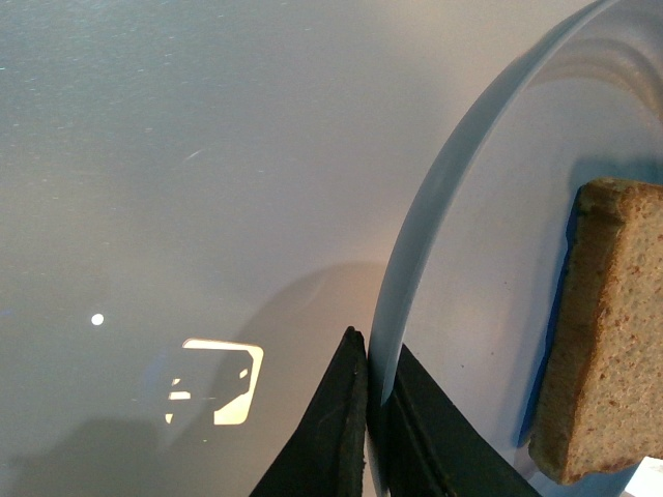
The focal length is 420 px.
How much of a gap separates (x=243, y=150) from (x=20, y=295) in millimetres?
132

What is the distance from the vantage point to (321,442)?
0.218ft

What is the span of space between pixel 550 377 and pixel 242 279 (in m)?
0.167

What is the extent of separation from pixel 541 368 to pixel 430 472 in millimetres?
109

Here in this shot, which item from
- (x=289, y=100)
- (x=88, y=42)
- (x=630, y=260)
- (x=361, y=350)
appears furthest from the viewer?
(x=289, y=100)

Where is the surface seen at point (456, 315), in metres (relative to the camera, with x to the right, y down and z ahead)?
(0.036, 0.018, 0.119)

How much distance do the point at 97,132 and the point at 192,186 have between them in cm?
5.1

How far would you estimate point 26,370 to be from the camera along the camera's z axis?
0.634ft

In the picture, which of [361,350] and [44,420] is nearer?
[361,350]

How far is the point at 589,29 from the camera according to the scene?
108 mm

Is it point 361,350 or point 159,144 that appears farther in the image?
point 159,144

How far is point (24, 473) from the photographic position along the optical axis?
19.5cm

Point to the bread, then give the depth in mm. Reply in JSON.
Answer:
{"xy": [612, 342], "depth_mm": 137}

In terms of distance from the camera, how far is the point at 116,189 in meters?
0.208

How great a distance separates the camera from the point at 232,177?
23.7cm

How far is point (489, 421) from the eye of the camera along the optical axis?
0.464 ft

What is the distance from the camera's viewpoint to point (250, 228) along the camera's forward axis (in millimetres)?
246

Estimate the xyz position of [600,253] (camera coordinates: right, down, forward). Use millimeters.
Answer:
(89, 0, 135)
